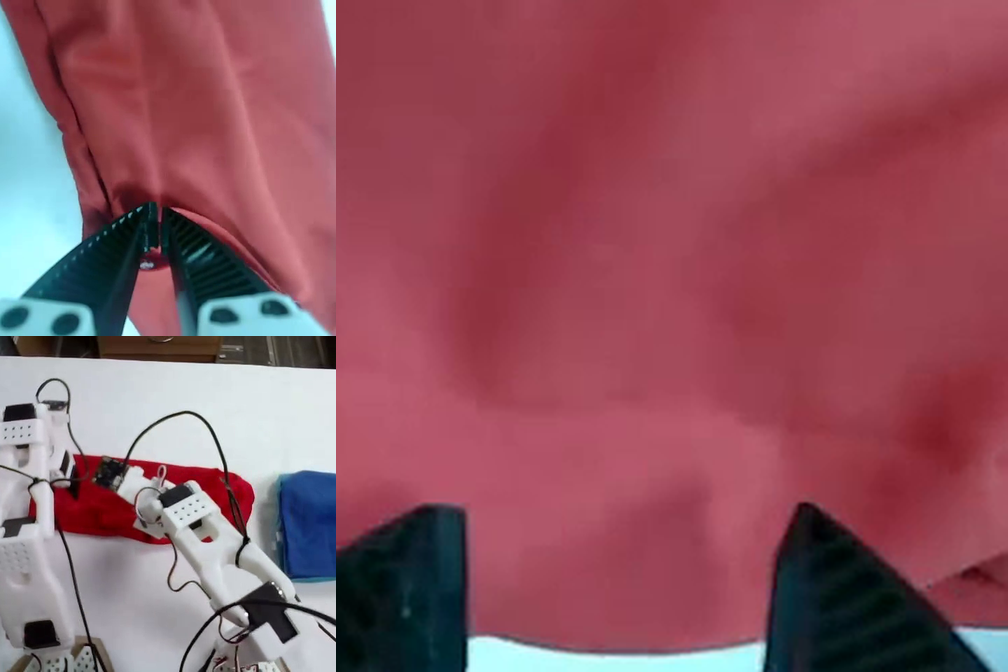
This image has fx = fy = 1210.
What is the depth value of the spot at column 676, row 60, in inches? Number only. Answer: 5.5
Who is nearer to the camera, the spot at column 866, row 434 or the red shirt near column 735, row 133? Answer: red shirt near column 735, row 133
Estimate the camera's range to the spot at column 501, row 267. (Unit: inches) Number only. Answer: 5.9
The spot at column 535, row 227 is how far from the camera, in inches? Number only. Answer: 5.9
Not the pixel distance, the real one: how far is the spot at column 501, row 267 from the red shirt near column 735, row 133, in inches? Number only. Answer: 1.3
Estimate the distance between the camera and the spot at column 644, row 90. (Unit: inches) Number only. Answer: 5.6
